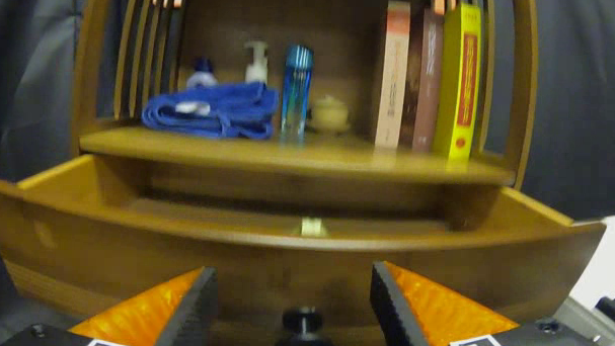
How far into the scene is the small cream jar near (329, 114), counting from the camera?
615 millimeters
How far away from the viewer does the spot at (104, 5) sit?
296 millimeters
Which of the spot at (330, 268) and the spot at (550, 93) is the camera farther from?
The spot at (550, 93)
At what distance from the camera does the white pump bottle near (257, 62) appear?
627 millimeters
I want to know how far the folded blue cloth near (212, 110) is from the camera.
442 millimeters
